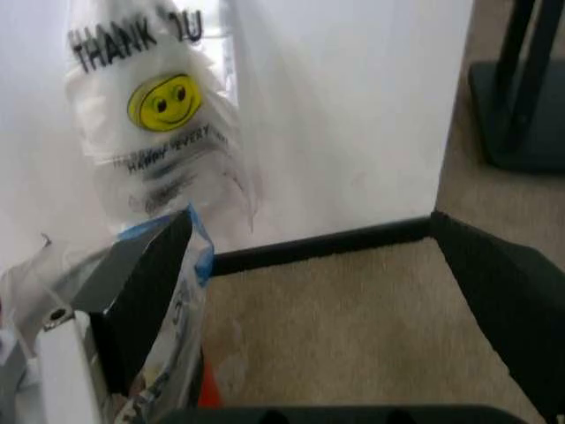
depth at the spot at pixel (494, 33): 1015 millimetres
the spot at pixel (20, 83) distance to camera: 469 millimetres
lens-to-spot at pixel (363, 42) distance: 451 millimetres
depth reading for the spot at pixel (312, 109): 506 millimetres
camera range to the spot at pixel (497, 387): 482 millimetres
